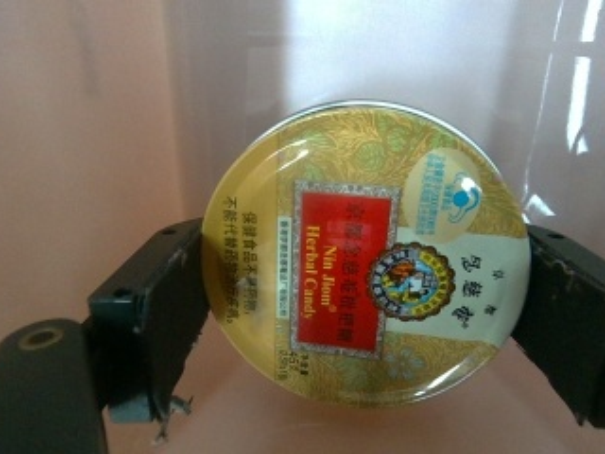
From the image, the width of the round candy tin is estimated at 6.6 cm.
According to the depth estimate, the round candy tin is 8.1 cm from the camera.
